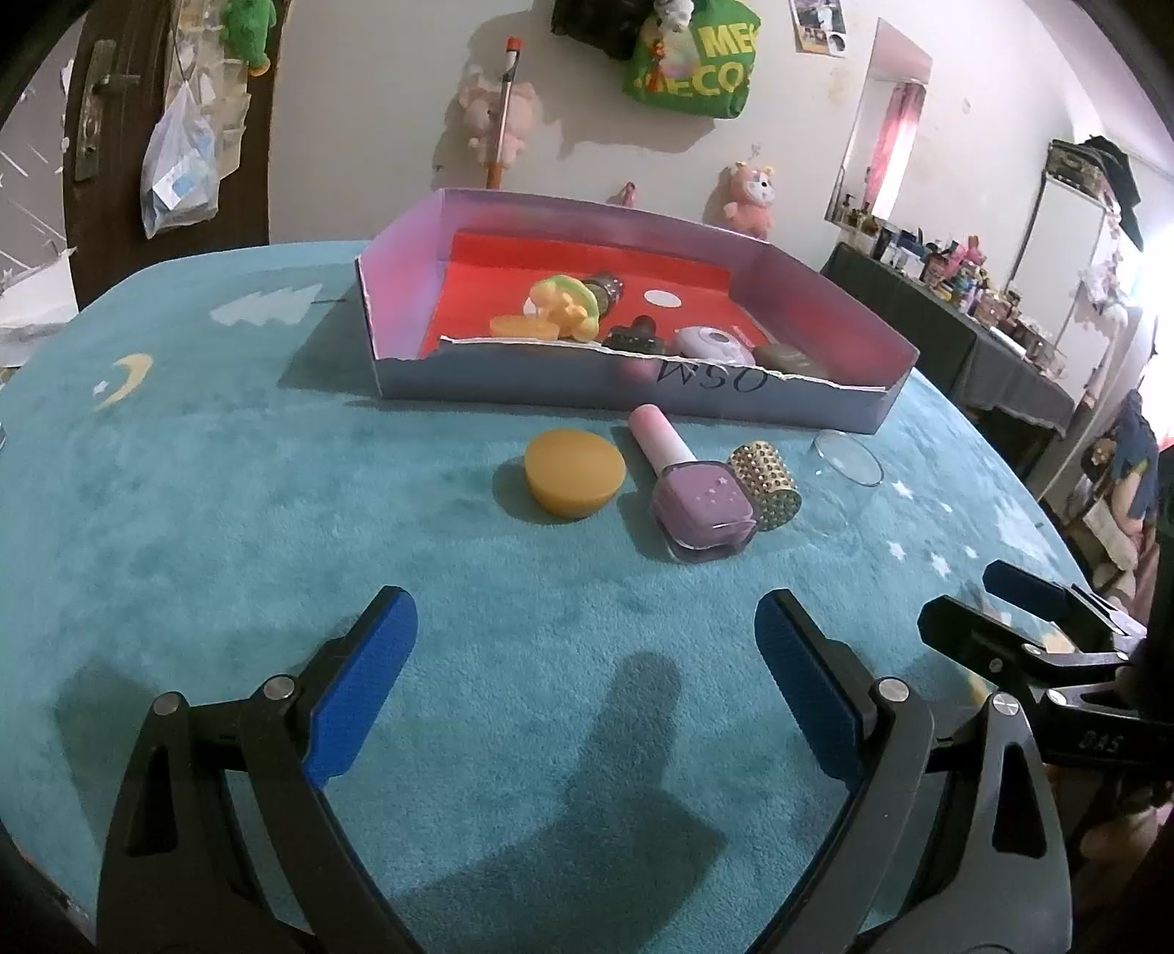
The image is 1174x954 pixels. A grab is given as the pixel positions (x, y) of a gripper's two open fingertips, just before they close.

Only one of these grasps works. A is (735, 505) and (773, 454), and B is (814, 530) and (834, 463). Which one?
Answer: B

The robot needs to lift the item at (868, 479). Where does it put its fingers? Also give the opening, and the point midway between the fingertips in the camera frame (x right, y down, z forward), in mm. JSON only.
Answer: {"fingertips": [[779, 457], [873, 529]], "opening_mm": 60, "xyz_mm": [117, 12, 195]}

